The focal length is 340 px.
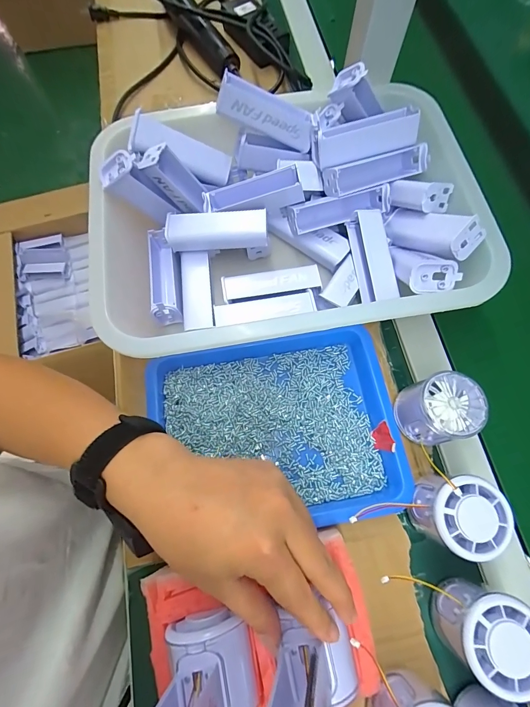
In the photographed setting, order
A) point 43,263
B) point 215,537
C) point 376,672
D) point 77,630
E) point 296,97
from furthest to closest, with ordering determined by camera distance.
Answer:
point 43,263
point 296,97
point 77,630
point 376,672
point 215,537

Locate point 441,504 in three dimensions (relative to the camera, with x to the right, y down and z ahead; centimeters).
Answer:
(13.2, 11.3, 25.5)

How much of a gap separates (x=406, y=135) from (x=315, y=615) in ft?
1.325

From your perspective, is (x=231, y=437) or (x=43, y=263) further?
(x=43, y=263)

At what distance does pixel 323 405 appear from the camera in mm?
330

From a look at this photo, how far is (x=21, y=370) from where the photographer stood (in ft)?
0.944

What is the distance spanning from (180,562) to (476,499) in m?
0.215

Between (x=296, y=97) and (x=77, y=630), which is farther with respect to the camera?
(x=296, y=97)

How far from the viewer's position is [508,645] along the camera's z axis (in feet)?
0.735

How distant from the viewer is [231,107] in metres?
0.325

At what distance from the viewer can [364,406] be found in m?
0.330

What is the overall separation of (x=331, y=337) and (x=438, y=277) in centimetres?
10.7

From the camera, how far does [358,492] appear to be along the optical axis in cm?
30.1

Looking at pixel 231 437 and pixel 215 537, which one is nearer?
pixel 215 537

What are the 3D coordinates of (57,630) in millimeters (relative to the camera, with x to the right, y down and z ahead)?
(-163, 218, 268)

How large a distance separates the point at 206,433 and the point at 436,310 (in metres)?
0.225

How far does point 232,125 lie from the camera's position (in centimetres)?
34.0

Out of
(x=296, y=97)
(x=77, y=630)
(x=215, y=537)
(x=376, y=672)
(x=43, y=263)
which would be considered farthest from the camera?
(x=43, y=263)

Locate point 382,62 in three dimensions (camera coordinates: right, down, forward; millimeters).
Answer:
(118, -291, 340)

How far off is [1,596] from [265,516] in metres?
0.194

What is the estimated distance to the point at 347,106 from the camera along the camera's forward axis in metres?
0.335

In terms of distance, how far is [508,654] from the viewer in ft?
0.732

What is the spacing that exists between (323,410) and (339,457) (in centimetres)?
4.5
